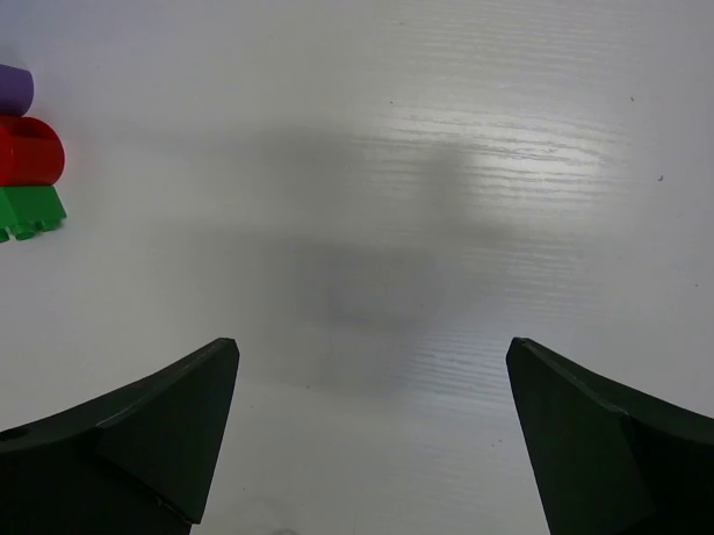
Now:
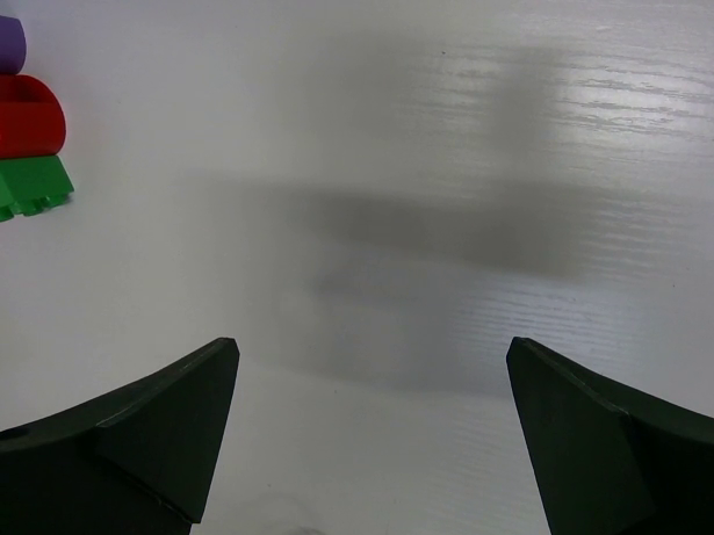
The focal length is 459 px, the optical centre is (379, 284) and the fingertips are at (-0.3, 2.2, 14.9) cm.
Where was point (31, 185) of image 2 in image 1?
[31, 209]
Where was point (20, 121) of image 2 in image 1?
[27, 154]
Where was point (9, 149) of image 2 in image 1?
[16, 177]
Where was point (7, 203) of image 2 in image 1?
[9, 224]
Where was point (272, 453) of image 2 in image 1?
[249, 459]
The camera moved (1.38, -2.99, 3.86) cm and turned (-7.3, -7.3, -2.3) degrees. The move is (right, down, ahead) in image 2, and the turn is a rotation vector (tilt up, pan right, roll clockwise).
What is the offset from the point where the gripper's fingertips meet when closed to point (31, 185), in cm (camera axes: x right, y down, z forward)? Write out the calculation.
In image 1: (31, 209)
Lens distortion: small
With the camera's turn undone = (31, 209) rotated by (7.3, 7.3, 2.3) degrees = (111, 144)
Disparity in x = 111 - 31 = 80 px
Pixels from centre = 111 - 379 = -268 px
Depth = (focal length * move right - pixels from centre * move ahead) / disparity = (459 * 1.38 - (-268) * 3.86) / 80 = (633.42 - (-1034.48)) / 80 = 1667.9 / 80 = 20.8 cm
Right of the camera ≈ -16.0 cm
Down from the camera ≈ -4.6 cm
Offset = (right, down, depth) - fingertips = (-16.0, -4.6, 20.8) - (-0.3, 2.2, 14.9) = (-15.7, -6.8, 5.9) cm
Between the fingers? no
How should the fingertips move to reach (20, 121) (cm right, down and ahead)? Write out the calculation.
In image 1: (27, 154)
Lens distortion: small
With the camera's turn undone = (27, 154) rotated by (7.3, 7.3, 2.3) degrees = (105, 90)
Disparity in x = 105 - 20 = 85 px
Pixels from centre = 105 - 379 = -274 px
Depth = (focal length * move right - pixels from centre * move ahead) / disparity = (459 * 1.38 - (-274) * 3.86) / 85 = (633.42 - (-1057.64)) / 85 = 1691.06 / 85 = 19.9 cm
Right of the camera ≈ -15.8 cm
Down from the camera ≈ -7.2 cm
Offset = (right, down, depth) - fingertips = (-15.8, -7.2, 19.9) - (-0.3, 2.2, 14.9) = (-15.5, -9.4, 5.0) cm
Between the fingers? no
